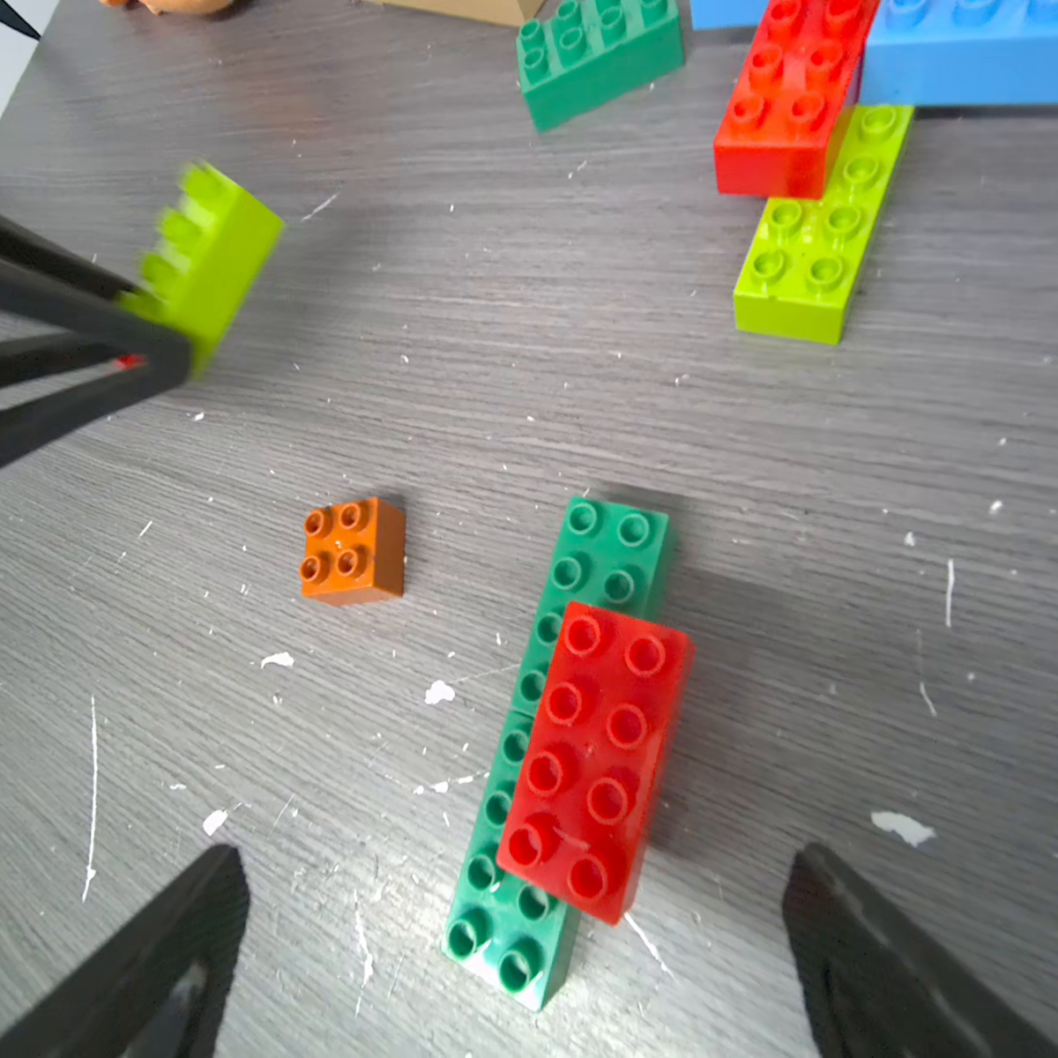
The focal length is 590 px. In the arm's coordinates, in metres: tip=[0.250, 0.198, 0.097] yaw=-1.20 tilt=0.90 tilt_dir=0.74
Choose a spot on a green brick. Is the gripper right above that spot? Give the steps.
Green brick: at (800, 270)
Going straight down, the gripper lands at: (618, 840)
Offset right in the image ≈ 0.059 m
Offset up in the image ≈ 0.142 m
Image right, in the arm's axes = (cos(yaw), sin(yaw)) = (cos(-1.20), sin(-1.20)) = (0.362, -0.932)
Image up, in the arm's axes = (-sin(yaw), cos(yaw)) = (0.932, 0.362)
Move = offset right × image right + offset up × image up = 0.059 × (0.362, -0.932) + 0.142 × (0.932, 0.362) = (0.154, -0.004) m
Target = tip + move = (0.250, 0.198) + (0.154, -0.004) = (0.404, 0.194) m
Length of the move = √(0.154² + (-0.004)²) = 0.154 m
Lined up (within 0.02 m)? 0.154 ≥ 0.02, so no
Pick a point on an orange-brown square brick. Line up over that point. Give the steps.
Orange-brown square brick: at (354, 534)
Going straight down, the gripper lands at: (618, 840)
Offset right in the image ≈ -0.098 m
Offset up in the image ≈ 0.088 m
Image right, in the arm's axes = (cos(yaw), sin(yaw)) = (cos(-1.20), sin(-1.20)) = (0.362, -0.932)
Image up, in the arm's axes = (-sin(yaw), cos(yaw)) = (0.932, 0.362)
Move = offset right × image right + offset up × image up = -0.098 × (0.362, -0.932) + 0.088 × (0.932, 0.362) = (0.047, 0.123) m
Target = tip + move = (0.250, 0.198) + (0.047, 0.123) = (0.297, 0.321) m
Length of the move = √(0.047² + 0.123²) = 0.132 m
Already lined up (within 0.02 m)? 0.132 ≥ 0.02, so no
